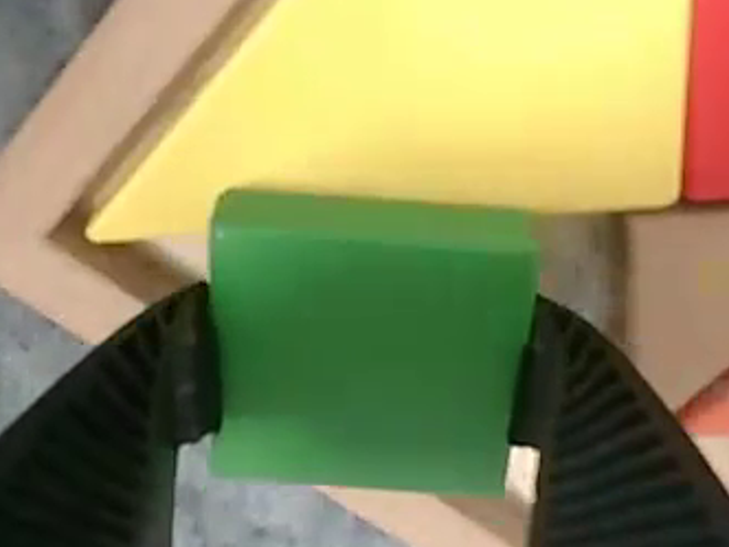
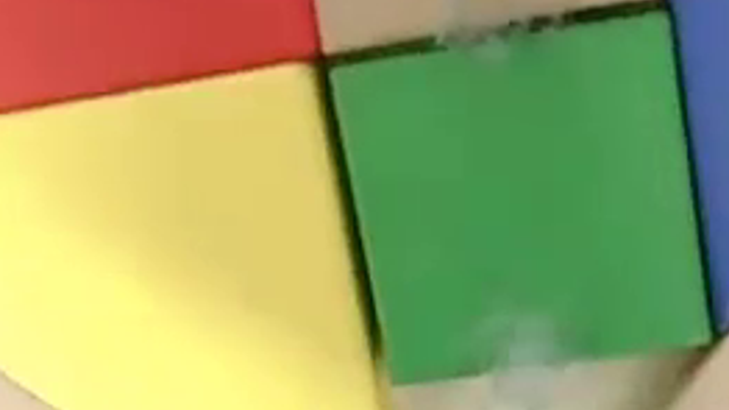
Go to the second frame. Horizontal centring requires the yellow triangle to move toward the right.
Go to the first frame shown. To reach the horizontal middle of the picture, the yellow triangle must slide left.
